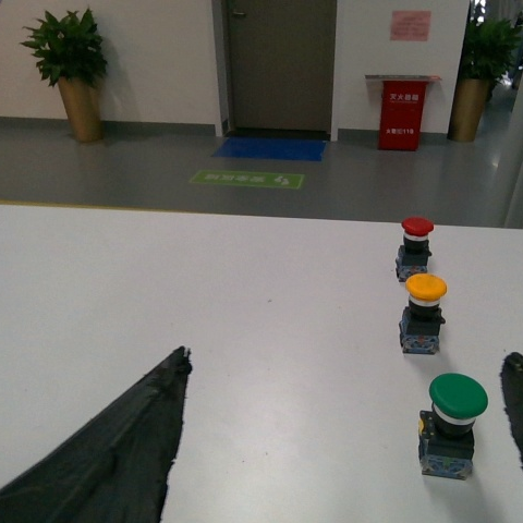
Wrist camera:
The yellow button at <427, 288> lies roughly 31 centimetres from the fingertips.
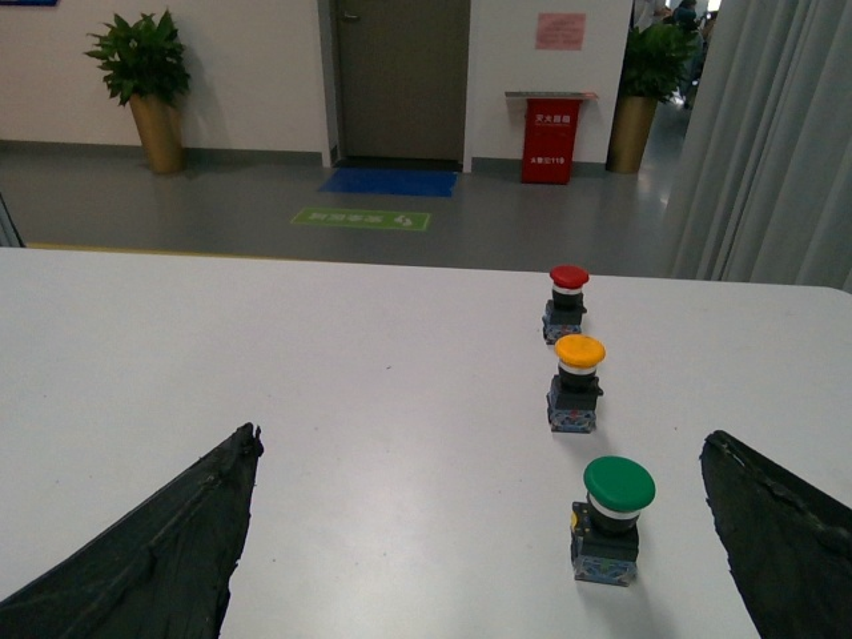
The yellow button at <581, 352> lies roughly 31 centimetres from the fingertips.
